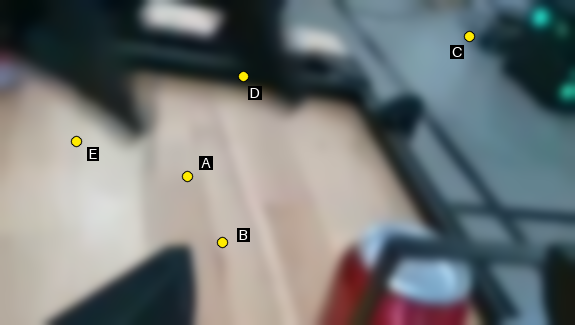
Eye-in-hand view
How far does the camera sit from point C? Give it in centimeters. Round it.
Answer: It's 401 cm away.
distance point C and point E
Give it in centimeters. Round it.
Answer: Roughly 385 cm in a straight line.
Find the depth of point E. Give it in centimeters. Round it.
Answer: Close to 49 cm.
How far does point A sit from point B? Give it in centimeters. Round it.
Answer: That's roughly 8 cm.
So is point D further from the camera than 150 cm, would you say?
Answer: no
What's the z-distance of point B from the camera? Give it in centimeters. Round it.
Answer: I'd say 44 cm.
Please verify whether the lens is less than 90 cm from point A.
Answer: yes
